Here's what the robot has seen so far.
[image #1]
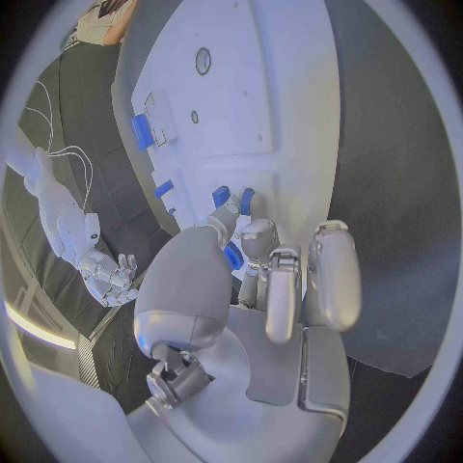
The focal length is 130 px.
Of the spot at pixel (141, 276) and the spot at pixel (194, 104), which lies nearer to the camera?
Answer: Of the spot at pixel (141, 276) and the spot at pixel (194, 104), nearest the camera position is the spot at pixel (194, 104).
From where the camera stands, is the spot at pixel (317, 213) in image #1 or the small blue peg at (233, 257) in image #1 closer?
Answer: Depth-wise, of the spot at pixel (317, 213) in image #1 and the small blue peg at (233, 257) in image #1, the nearer is the spot at pixel (317, 213) in image #1.
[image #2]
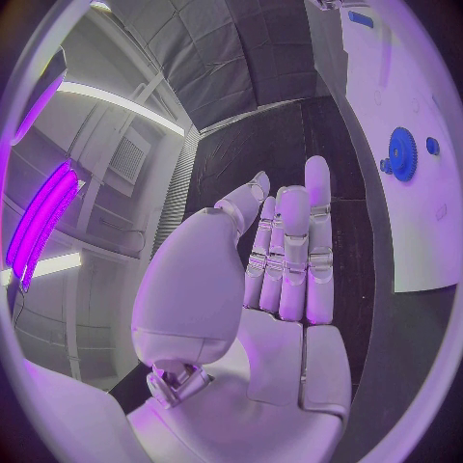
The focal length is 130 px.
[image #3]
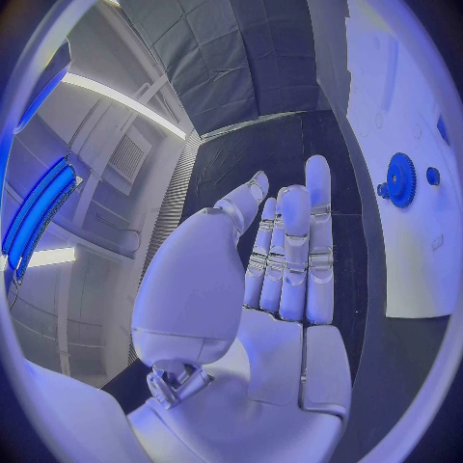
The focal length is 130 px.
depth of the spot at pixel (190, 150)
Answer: The picture puts the spot at pixel (190, 150) at a depth of 156.1 cm.
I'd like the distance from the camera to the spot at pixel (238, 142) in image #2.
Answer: The z-distance from the camera to the spot at pixel (238, 142) in image #2 is 105.6 cm.
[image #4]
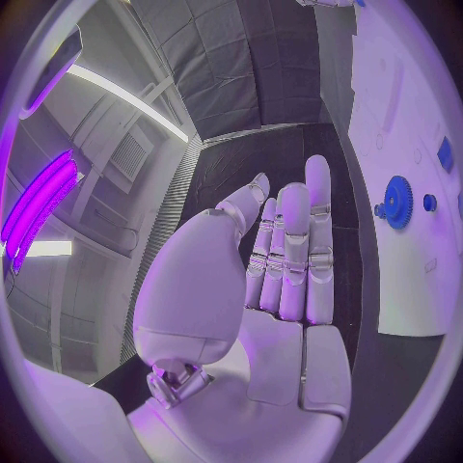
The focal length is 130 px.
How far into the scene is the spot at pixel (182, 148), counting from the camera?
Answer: Measured from the camera, the spot at pixel (182, 148) is 185.8 cm away.
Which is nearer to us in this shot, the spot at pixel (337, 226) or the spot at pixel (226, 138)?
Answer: Comparing the spot at pixel (337, 226) and the spot at pixel (226, 138), the smaller distance from the camera belongs to the spot at pixel (337, 226).
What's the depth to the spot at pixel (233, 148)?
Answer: The z-distance from the camera to the spot at pixel (233, 148) is 119.1 cm.
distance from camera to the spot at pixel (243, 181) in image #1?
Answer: Measured from the camera, the spot at pixel (243, 181) in image #1 is 13.3 cm away.
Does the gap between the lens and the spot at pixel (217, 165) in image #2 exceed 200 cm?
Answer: Nope
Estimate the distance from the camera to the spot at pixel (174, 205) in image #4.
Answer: The picture puts the spot at pixel (174, 205) in image #4 at a depth of 137.7 cm.
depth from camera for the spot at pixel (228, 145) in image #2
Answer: The range from the camera to the spot at pixel (228, 145) in image #2 is 111.0 cm.
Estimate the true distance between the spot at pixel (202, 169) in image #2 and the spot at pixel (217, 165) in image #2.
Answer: The distance separating the spot at pixel (202, 169) in image #2 and the spot at pixel (217, 165) in image #2 is roughly 19.5 cm.
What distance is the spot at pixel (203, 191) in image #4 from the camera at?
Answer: Looking through the camera, the spot at pixel (203, 191) in image #4 is about 115.9 cm away.
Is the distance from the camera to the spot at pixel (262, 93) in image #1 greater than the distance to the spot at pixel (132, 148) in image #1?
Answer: Nope
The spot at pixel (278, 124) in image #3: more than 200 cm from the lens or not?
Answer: Nope
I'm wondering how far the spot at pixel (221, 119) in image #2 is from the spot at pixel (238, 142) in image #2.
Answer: Measured in 3D, the distance from the spot at pixel (238, 142) in image #2 to the spot at pixel (221, 119) in image #2 is 40.3 cm.
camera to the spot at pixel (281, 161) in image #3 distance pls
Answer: In camera coordinates, the spot at pixel (281, 161) in image #3 has a depth of 87.3 cm.
